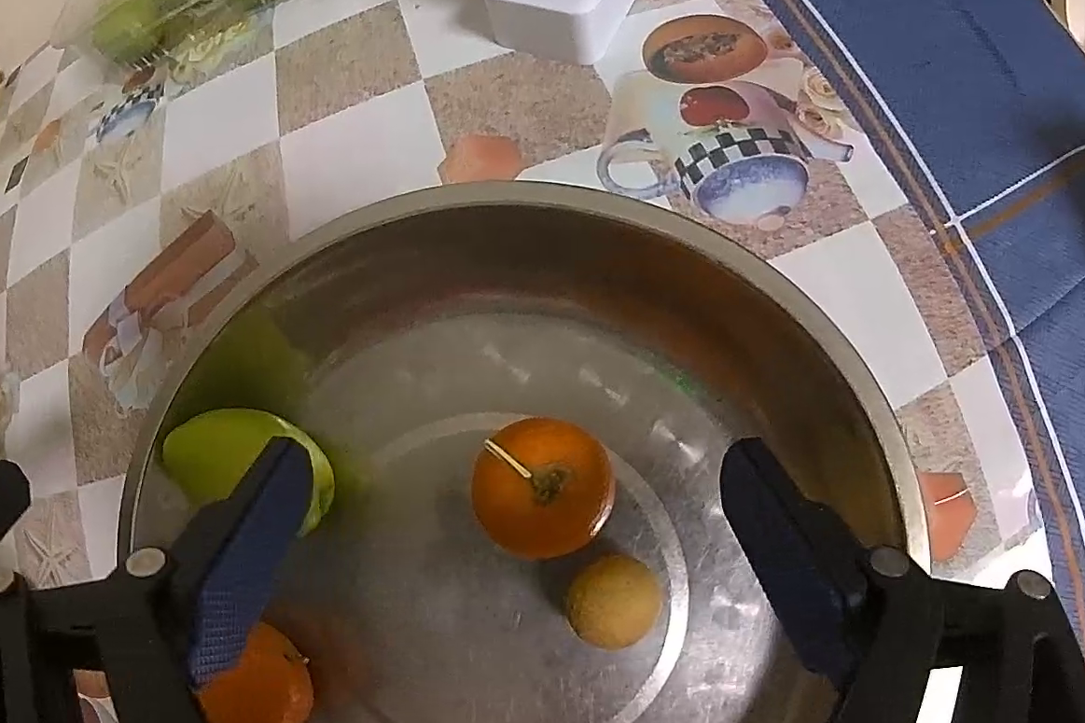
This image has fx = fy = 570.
Question: To spot the green fruit seen at (212, 450) near the beginning of an edge-to-edge sweep of the photo, should the sweep begin at the left or right edge?
Answer: Left.

Question: From the camera's view, a person staring at the orange seen at (553, 513) hears 'look at the green fruit seen at (212, 450)'. Which way do they turn, left or right?
Answer: Left.

